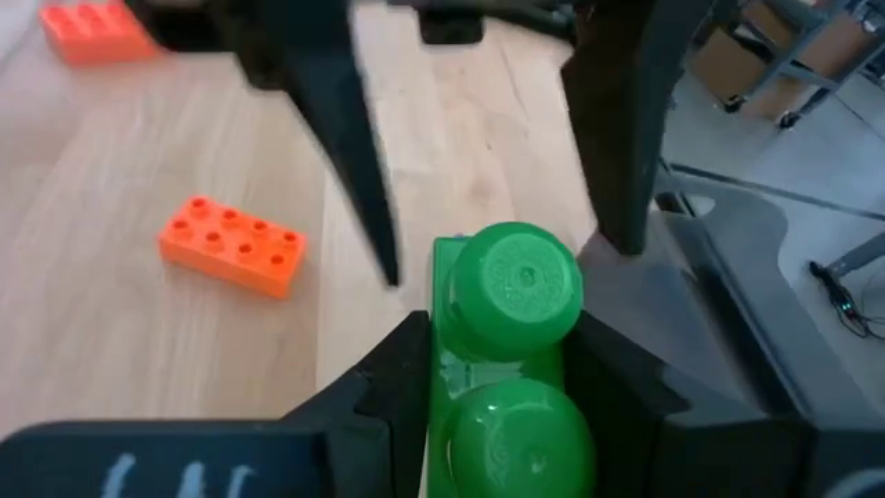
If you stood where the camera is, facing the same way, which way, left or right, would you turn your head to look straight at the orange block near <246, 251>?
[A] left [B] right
[A]
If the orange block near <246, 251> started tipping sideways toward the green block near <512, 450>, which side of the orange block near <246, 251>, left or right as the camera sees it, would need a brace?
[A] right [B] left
[A]
